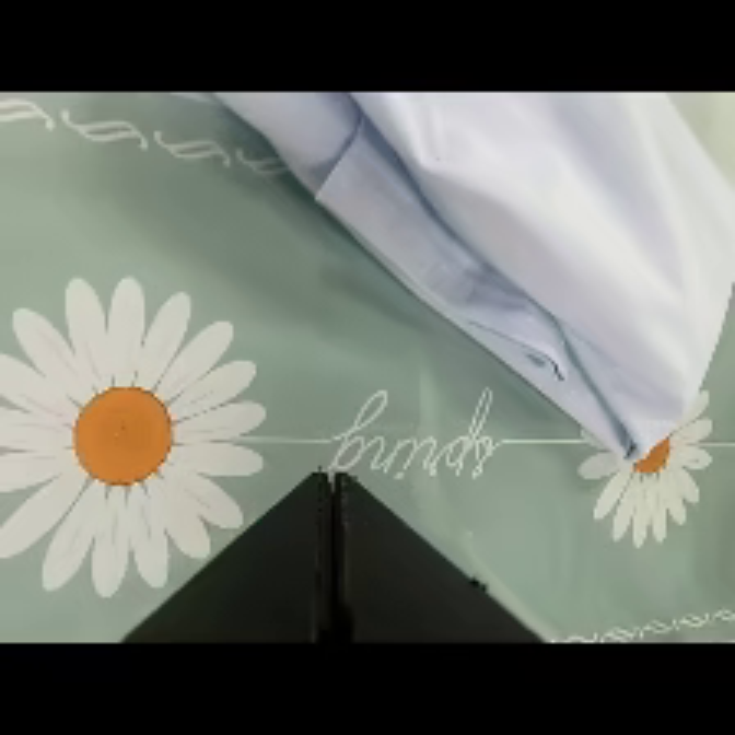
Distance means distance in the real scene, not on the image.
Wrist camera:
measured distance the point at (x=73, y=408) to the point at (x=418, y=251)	15.4 cm
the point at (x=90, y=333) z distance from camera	29.1 cm
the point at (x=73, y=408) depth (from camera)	28.9 cm
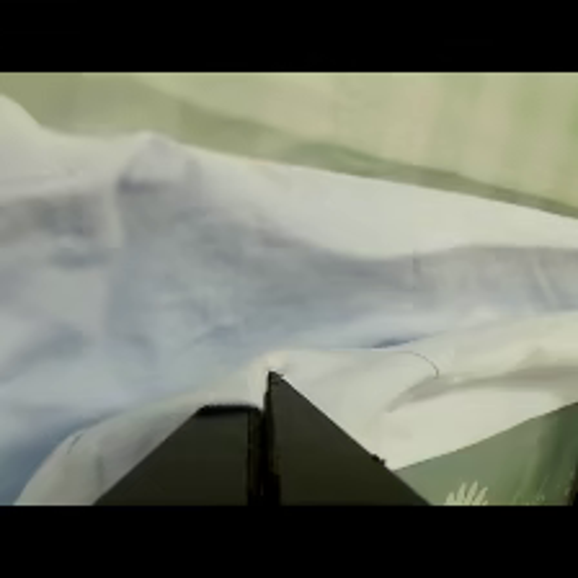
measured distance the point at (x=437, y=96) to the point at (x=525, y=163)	10.9 cm
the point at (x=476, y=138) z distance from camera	35.8 cm
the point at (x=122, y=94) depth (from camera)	21.5 cm
